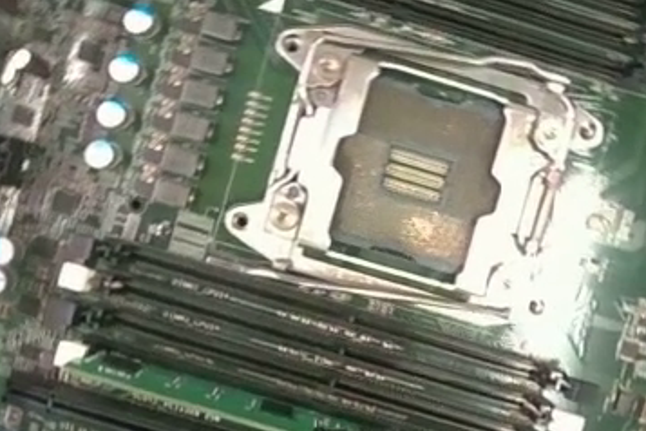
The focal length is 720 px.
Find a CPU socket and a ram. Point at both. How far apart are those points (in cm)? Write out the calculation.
CPU socket: at (411, 180), depth ≈ 21.7 cm
Ram: at (303, 379), depth ≈ 21.8 cm
Offset across the image ≈ 6.9 cm
Depth offset = 21.8 - 21.7 = 0.1 cm
Total distance = sqrt(offset across the image^2 + depth offset^2) = sqrt(6.9^2 + 0.1^2) = 6.9 cm
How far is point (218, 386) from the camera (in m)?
0.210
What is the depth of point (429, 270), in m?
0.218
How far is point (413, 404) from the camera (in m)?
0.220
